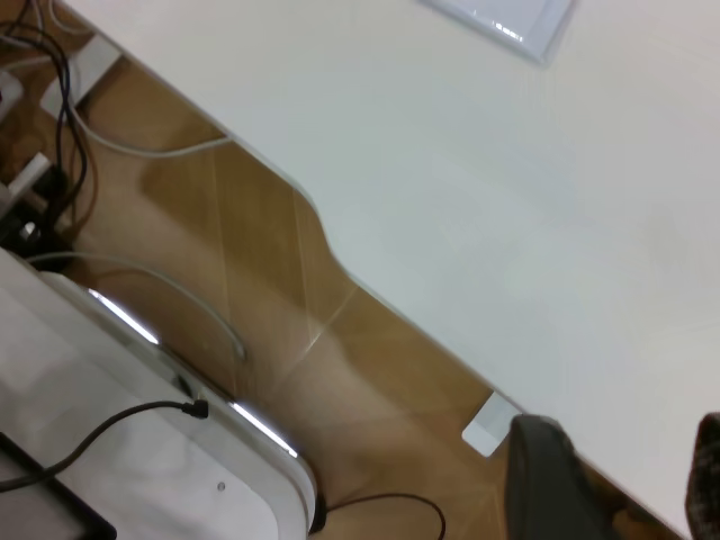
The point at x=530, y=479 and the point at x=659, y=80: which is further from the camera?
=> The point at x=659, y=80
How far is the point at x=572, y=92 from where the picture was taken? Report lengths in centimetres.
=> About 46cm
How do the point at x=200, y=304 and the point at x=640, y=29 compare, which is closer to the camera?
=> The point at x=640, y=29
